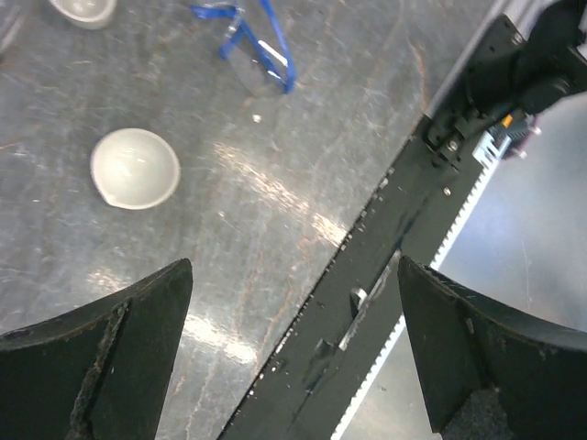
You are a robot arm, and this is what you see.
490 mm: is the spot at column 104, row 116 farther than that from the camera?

no

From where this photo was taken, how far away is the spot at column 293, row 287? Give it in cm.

37.3 cm

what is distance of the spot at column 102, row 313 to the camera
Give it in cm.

8.8 cm

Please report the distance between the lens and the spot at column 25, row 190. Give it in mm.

282 mm

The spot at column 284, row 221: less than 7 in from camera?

no

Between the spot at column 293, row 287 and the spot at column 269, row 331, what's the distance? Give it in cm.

5.1 cm

